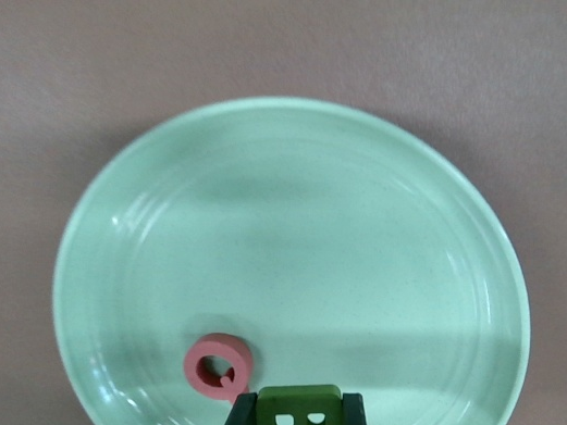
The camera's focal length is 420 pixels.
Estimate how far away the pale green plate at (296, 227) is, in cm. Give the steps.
Physical size ~ 18.6 cm
Edge pixels: (54, 284), (521, 274)
Size in the image = sqrt((521 - 54)**2 + (284 - 274)**2) = 467 px
Depth = focal length * physical size / size in the image = 420 * 18.6 / 467 = 16.7 cm
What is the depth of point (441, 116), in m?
0.166
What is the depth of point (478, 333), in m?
0.181
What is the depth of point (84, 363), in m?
0.189
